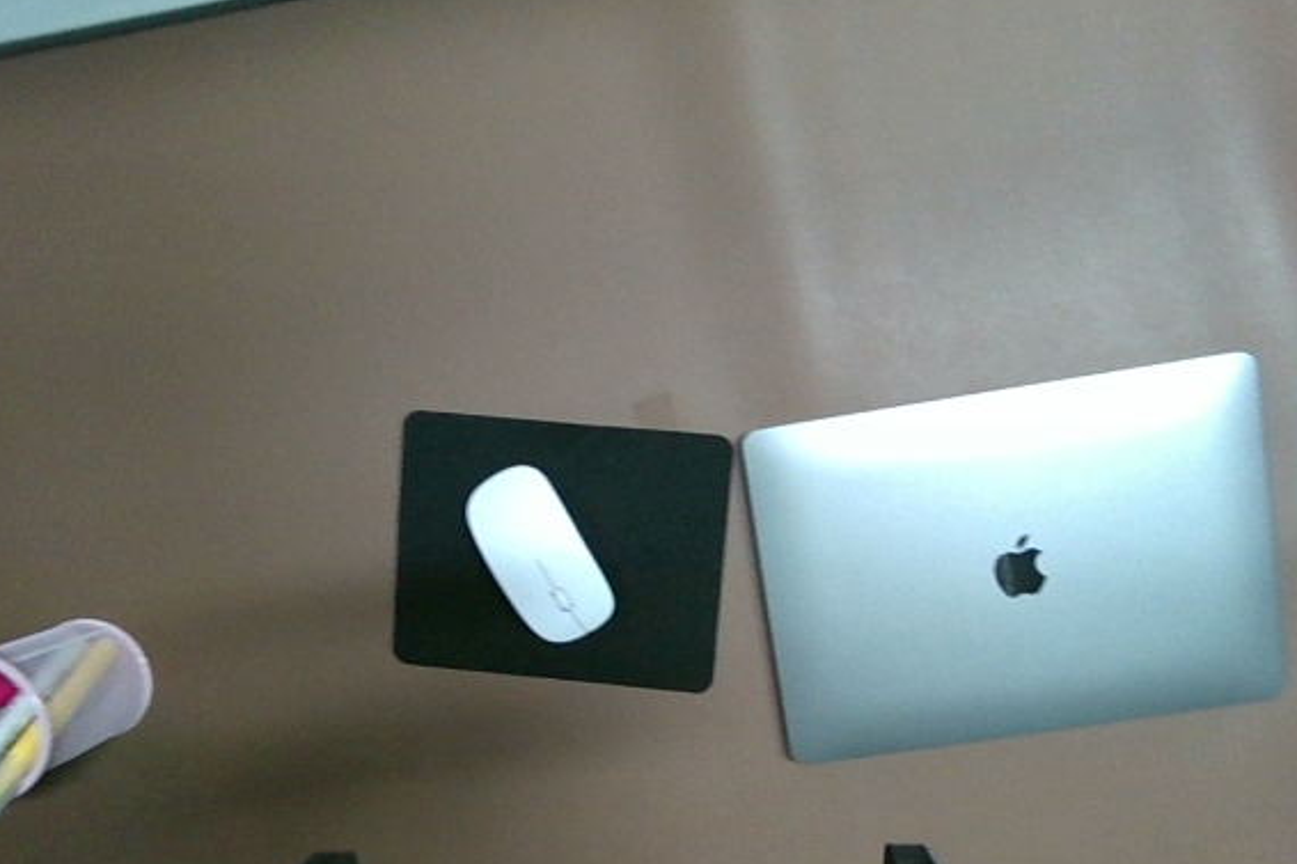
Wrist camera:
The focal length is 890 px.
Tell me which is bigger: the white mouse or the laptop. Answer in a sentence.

The bigger one is the laptop.

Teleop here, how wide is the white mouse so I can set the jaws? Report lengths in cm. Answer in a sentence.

I'd estimate 5.8 centimeters.

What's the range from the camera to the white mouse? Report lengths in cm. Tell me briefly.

Looks like 53.0 centimeters.

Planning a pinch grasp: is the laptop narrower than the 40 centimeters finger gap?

Yes.

